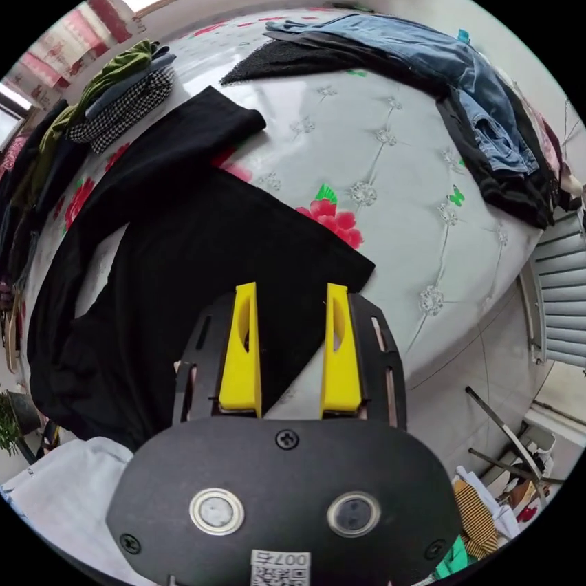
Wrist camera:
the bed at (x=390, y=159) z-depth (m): 0.198
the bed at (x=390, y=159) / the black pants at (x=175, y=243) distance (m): 0.293
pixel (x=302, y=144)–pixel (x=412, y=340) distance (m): 0.266
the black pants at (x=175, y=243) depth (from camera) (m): 0.202
